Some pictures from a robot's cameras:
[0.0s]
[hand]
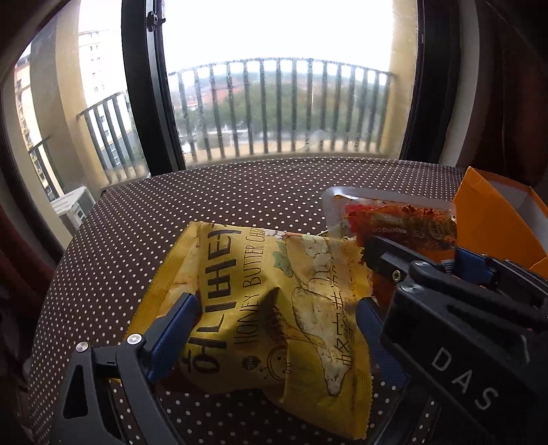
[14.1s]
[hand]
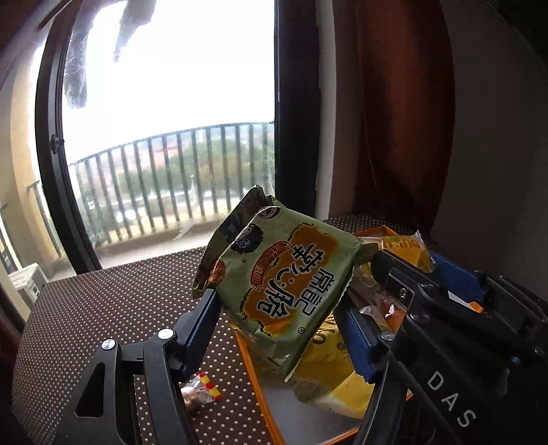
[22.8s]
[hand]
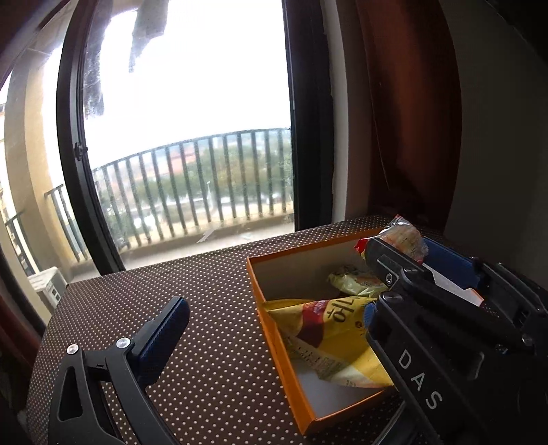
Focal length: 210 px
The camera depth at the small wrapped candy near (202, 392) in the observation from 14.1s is 200 millimeters.
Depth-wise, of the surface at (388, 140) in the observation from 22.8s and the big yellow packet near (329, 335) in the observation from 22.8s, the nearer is the big yellow packet near (329, 335) in the observation from 22.8s.
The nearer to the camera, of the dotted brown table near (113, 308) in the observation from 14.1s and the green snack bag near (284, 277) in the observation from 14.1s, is the green snack bag.
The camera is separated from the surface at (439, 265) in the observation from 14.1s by 109 millimeters.
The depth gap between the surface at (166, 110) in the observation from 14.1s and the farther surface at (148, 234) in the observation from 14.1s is 162 millimeters.
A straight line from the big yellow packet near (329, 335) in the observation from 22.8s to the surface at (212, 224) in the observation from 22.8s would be 589 millimeters long.
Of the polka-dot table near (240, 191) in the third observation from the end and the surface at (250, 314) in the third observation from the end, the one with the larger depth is the polka-dot table near (240, 191) in the third observation from the end.
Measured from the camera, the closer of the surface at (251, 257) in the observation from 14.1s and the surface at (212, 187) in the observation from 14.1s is the surface at (251, 257) in the observation from 14.1s.
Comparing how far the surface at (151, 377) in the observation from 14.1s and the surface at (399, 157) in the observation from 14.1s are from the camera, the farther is the surface at (399, 157) in the observation from 14.1s.
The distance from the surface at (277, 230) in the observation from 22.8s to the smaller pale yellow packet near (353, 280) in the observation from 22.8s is 490 millimeters.
